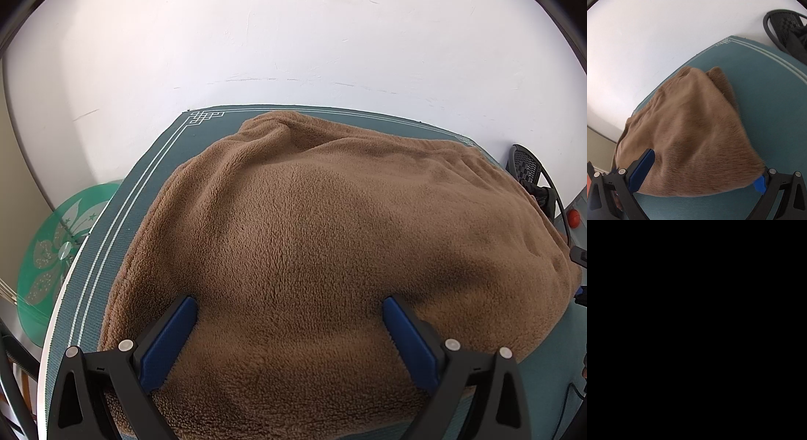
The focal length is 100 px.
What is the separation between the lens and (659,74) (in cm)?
44.6

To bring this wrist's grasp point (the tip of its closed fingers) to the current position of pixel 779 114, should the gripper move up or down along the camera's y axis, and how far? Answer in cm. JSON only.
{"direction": "up", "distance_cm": 4.0}

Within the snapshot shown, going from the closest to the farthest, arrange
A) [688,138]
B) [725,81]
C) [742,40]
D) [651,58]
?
[688,138] < [725,81] < [742,40] < [651,58]

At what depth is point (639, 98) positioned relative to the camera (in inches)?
20.14

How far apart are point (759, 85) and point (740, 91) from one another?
0.110 ft

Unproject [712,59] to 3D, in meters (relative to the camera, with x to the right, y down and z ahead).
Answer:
(0.047, -0.153, 0.288)

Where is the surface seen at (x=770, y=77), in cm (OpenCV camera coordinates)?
(12.0, -5.5, 13.2)

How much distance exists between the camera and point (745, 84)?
6.17 inches

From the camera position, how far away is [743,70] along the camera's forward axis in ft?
0.587

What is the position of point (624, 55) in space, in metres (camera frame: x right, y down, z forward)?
(-0.325, -0.253, 0.335)

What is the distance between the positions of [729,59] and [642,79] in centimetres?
40.9

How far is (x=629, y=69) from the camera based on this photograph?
1.281 ft

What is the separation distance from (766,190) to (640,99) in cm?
60.8

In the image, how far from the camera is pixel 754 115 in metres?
0.118

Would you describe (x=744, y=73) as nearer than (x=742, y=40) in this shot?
Yes

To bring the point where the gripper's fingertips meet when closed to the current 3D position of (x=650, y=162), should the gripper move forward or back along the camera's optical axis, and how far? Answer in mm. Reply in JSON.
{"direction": "back", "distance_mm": 41}

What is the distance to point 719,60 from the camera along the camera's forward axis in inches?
10.38

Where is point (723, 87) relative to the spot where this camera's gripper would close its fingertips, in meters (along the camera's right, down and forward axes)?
(0.040, -0.078, 0.022)

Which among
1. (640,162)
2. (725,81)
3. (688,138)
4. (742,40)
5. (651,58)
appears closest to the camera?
(640,162)

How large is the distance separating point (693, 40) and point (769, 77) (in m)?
0.356

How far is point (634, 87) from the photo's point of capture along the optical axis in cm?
46.2

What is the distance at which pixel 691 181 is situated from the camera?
8.3 cm

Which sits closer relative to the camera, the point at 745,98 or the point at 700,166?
the point at 700,166

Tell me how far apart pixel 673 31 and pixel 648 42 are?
110 mm

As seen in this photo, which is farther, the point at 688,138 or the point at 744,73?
the point at 744,73

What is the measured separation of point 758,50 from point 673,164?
28.1cm

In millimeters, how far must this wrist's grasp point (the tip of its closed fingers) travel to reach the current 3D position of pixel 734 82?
126
